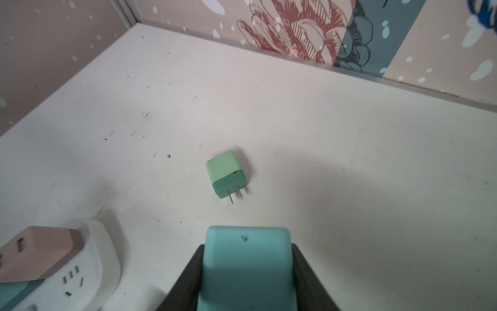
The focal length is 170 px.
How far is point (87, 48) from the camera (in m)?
0.44
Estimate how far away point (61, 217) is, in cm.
23.8
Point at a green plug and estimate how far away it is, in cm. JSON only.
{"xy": [225, 171], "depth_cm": 21.8}
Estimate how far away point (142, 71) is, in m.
0.37
